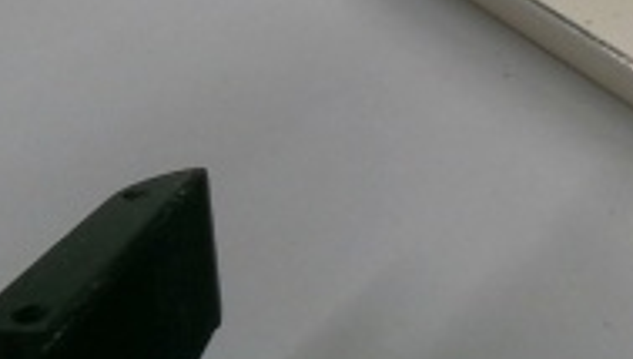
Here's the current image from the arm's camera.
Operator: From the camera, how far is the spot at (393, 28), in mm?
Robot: 174 millimetres
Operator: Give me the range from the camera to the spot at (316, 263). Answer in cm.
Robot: 14.3 centimetres
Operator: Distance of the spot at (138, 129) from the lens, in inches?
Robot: 6.5 inches
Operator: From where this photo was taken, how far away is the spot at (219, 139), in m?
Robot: 0.161 metres
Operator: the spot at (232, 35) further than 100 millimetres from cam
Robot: Yes
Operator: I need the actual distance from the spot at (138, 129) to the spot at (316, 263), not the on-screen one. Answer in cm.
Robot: 5.2 centimetres
